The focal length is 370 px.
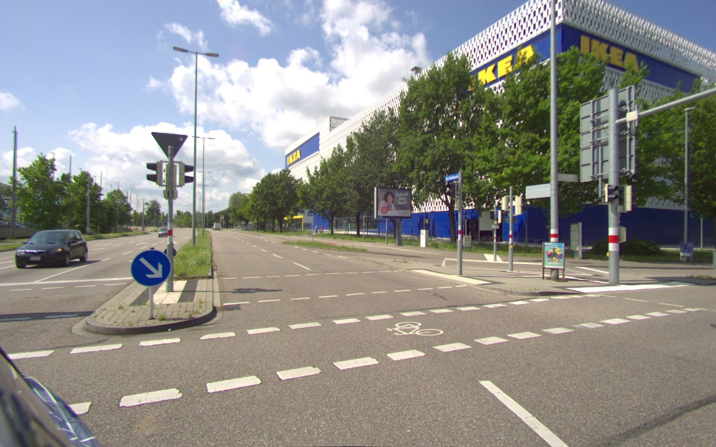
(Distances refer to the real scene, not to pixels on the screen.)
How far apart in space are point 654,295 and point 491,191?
19.1m

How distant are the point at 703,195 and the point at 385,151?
31.1 metres

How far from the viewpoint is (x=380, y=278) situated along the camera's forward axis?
14.1 metres

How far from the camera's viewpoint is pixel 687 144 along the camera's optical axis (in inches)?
981

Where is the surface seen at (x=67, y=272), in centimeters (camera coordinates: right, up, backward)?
(-1211, -206, -1582)

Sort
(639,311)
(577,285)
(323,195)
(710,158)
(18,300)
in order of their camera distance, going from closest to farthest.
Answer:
(639,311) < (18,300) < (577,285) < (710,158) < (323,195)

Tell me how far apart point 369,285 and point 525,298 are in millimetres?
4817

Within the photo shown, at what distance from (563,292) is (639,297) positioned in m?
1.93

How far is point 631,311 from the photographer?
8289 mm

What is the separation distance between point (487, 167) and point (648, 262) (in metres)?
12.1

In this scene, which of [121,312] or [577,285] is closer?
[121,312]

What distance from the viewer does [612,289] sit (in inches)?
482

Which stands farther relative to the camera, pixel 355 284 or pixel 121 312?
pixel 355 284

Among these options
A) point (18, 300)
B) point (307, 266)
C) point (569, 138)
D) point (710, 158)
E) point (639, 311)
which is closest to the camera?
point (639, 311)

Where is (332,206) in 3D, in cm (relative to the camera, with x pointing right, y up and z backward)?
(-315, 239, -5828)

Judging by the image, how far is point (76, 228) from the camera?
200 ft

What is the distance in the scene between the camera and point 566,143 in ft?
80.4

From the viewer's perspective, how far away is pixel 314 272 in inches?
632

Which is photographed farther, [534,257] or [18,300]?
[534,257]

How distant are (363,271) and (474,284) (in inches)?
218

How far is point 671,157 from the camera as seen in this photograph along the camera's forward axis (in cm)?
2556

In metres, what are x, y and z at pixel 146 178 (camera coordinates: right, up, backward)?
(-4.97, 1.02, -8.96)

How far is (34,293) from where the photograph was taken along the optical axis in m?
11.0
